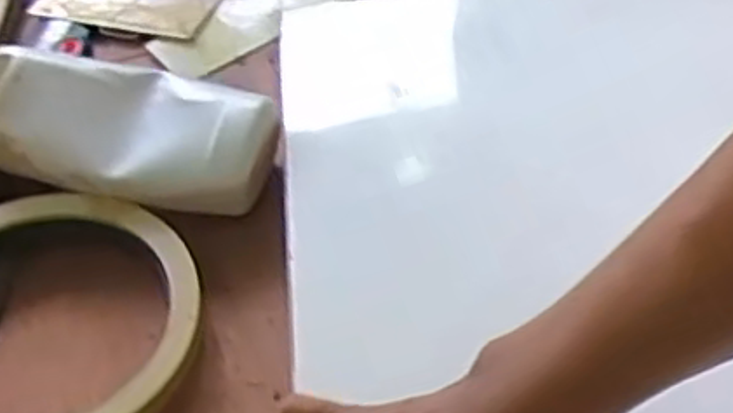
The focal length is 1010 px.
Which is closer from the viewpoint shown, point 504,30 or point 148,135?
point 148,135

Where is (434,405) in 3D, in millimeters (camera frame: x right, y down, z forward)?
(29, 85, 432)

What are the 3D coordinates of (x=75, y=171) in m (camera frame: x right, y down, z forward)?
(-0.184, -0.022, 0.640)

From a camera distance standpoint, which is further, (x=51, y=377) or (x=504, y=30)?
(x=504, y=30)

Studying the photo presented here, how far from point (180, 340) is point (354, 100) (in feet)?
0.942

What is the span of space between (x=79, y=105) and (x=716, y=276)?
0.435 meters

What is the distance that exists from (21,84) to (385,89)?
0.902 ft

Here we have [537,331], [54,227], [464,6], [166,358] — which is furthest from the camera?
[464,6]

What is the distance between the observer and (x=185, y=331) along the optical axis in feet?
1.892

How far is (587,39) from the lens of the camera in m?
0.794

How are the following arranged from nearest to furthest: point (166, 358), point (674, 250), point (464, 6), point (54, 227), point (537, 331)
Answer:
1. point (674, 250)
2. point (537, 331)
3. point (166, 358)
4. point (54, 227)
5. point (464, 6)

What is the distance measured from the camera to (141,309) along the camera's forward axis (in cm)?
60.6

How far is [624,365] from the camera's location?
393mm

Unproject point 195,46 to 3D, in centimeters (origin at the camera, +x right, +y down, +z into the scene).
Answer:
(-13.5, -12.7, 79.9)

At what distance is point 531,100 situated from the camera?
81.1cm

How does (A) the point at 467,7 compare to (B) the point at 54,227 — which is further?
(A) the point at 467,7

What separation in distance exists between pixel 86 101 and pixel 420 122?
27.0cm

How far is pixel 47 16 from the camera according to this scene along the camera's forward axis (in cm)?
83.8

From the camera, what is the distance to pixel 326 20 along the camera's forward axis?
2.549 feet

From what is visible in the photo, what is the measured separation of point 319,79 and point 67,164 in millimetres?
223

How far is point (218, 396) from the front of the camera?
1.863 ft

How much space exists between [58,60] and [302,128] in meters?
0.195

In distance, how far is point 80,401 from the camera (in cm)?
58.1
